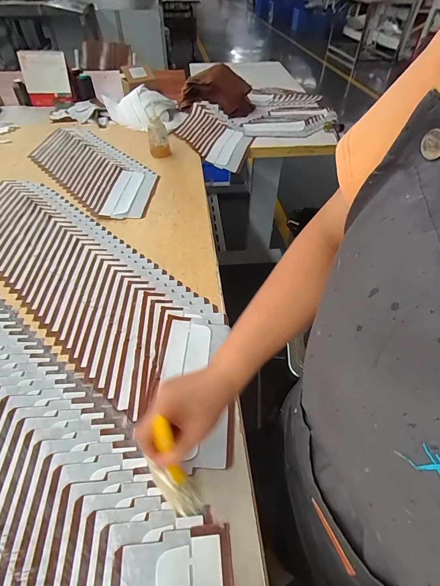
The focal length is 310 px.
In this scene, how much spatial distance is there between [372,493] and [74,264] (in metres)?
0.646

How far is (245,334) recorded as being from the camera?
13.42 inches

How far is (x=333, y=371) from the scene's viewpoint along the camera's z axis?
204 mm

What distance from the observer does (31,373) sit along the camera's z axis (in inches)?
19.39

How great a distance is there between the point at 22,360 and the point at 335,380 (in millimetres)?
501

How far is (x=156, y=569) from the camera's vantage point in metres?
0.335

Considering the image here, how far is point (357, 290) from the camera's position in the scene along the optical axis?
7.64 inches

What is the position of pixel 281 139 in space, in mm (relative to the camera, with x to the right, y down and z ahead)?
(212, -528, 1080)

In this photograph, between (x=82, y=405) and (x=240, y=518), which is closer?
(x=240, y=518)

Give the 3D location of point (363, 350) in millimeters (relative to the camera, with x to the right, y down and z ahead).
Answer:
(83, 34, 183)

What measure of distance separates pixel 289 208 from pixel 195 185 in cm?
79.5

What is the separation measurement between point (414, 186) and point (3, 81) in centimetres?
183.3

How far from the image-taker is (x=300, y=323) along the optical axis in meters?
0.334

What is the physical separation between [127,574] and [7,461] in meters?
0.206

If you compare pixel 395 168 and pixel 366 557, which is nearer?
pixel 395 168

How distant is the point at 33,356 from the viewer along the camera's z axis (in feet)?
1.695

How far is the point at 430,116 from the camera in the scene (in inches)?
6.36

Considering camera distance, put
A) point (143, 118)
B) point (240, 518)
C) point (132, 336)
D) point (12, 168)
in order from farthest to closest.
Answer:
point (143, 118), point (12, 168), point (132, 336), point (240, 518)

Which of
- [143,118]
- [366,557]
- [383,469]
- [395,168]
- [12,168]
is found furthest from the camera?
[143,118]

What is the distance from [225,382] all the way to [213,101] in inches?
46.19

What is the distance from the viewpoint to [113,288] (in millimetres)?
612

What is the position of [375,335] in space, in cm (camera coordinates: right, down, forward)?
(8.7, 2.4, 17.6)

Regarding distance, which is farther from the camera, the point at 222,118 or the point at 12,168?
the point at 222,118
